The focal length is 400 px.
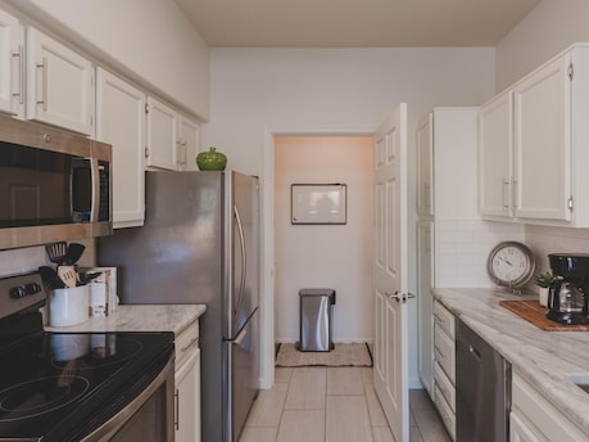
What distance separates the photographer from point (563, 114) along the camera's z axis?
5.03 ft

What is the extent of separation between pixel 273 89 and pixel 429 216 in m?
1.58

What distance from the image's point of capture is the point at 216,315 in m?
2.28

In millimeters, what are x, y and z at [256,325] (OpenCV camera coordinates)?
(-270, 771, 2991)

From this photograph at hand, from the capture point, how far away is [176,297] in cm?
229

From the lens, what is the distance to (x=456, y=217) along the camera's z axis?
2.57 metres

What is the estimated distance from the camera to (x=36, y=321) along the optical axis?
1776 mm

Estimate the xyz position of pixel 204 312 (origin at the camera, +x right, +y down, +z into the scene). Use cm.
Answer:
(-48, 51, 228)

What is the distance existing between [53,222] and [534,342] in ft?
6.04

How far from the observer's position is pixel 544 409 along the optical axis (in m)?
1.17

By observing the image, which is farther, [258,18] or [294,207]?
[294,207]

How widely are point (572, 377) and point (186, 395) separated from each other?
1.70 meters

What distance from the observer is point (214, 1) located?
8.31 ft

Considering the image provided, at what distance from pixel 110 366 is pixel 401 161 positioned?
1678 millimetres

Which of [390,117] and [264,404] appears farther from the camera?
[264,404]

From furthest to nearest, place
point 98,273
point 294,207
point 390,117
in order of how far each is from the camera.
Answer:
point 294,207 → point 390,117 → point 98,273

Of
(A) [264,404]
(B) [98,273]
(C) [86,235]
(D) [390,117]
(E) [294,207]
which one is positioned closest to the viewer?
(C) [86,235]

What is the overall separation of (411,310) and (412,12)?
2106 millimetres

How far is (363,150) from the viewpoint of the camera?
14.0ft

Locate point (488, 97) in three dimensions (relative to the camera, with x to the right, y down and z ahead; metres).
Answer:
(1.55, -0.99, 3.03)

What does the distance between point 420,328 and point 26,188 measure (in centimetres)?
254

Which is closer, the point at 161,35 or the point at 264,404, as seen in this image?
the point at 161,35

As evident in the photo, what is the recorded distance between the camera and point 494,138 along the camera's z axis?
7.38 ft
